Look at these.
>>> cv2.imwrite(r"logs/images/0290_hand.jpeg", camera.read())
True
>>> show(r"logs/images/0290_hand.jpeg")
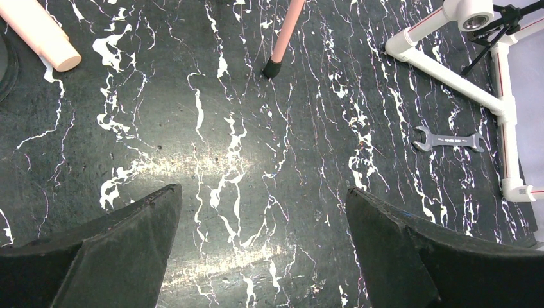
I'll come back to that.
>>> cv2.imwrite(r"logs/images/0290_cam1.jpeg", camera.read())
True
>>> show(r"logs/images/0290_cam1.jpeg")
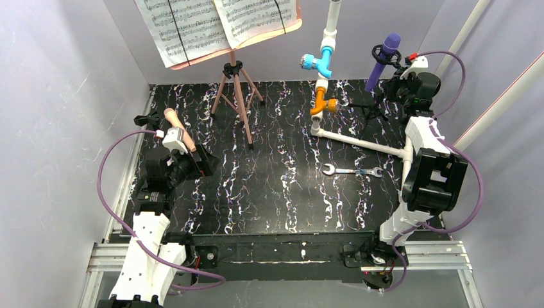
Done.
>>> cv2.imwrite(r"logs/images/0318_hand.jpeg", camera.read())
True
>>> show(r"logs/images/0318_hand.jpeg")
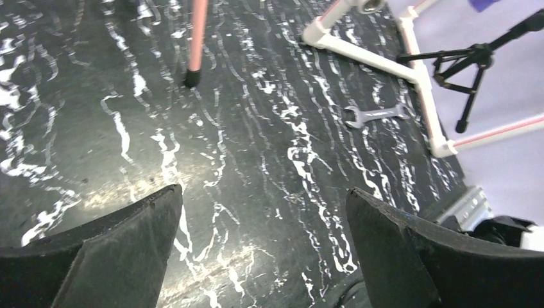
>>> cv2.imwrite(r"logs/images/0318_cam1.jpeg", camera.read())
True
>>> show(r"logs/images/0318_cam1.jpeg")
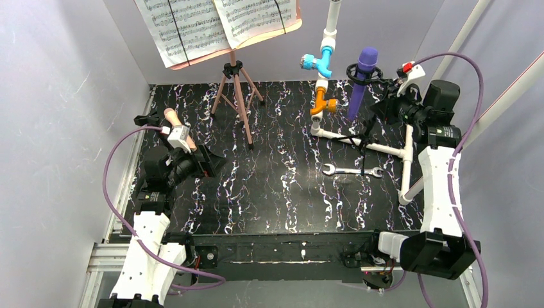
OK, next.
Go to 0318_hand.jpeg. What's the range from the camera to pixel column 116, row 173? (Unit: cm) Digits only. 29.5
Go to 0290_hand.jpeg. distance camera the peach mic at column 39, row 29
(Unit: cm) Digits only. 24.3
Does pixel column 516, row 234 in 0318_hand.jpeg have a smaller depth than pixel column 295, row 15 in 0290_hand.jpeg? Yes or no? no
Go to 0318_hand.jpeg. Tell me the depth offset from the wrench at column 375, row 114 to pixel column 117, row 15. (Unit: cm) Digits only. -23.2
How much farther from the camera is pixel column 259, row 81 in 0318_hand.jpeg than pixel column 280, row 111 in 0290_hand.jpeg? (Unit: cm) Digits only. 6.2
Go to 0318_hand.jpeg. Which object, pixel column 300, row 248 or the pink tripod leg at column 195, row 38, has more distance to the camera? pixel column 300, row 248
